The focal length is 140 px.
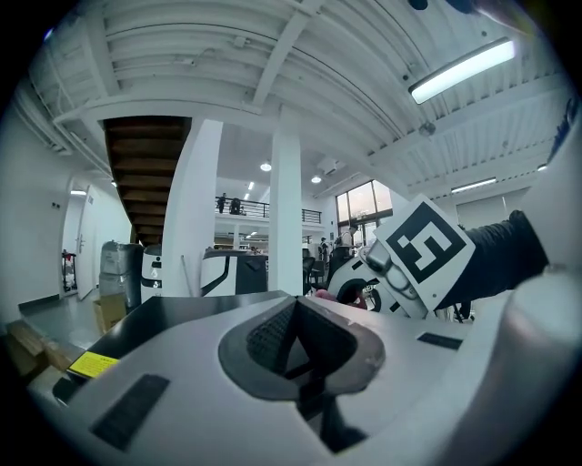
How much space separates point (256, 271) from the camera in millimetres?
1338

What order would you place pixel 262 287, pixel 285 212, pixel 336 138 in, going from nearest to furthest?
1. pixel 285 212
2. pixel 262 287
3. pixel 336 138

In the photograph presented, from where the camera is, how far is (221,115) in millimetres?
1046

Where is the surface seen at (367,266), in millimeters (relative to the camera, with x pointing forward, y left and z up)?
(153, -89, -45)

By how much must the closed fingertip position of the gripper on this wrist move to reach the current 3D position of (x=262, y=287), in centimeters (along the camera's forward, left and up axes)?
(122.9, 33.7, -54.7)

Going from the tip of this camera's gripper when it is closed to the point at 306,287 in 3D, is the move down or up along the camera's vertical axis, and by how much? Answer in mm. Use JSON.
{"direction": "down", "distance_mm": 917}

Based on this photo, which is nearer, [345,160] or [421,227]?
[421,227]

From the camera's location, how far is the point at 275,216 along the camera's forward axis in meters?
1.089

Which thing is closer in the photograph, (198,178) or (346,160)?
(198,178)

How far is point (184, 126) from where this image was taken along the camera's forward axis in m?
1.098

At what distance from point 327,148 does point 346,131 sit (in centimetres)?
39.6

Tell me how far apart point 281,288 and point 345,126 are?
6.640ft

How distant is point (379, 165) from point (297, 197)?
6.171ft

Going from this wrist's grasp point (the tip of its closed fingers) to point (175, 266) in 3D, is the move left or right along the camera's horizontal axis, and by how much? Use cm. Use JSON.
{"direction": "left", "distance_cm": 95.1}

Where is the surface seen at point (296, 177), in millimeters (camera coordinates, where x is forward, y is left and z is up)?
(1183, -15, 463)

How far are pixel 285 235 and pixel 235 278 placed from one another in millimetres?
696

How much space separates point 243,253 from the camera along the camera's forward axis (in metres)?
1.321

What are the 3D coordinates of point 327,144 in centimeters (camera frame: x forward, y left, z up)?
(155.5, -42.2, 106.9)

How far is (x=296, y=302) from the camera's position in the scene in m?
0.098

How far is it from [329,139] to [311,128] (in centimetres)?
28.5

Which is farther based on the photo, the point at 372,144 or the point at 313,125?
the point at 372,144

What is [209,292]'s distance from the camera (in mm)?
1134

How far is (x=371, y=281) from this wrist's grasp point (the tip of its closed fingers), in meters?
0.100

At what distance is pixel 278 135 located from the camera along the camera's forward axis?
1.208m

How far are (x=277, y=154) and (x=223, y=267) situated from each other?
119.3cm

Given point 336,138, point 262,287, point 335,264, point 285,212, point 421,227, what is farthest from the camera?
point 335,264

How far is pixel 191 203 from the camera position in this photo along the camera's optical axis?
1.276m
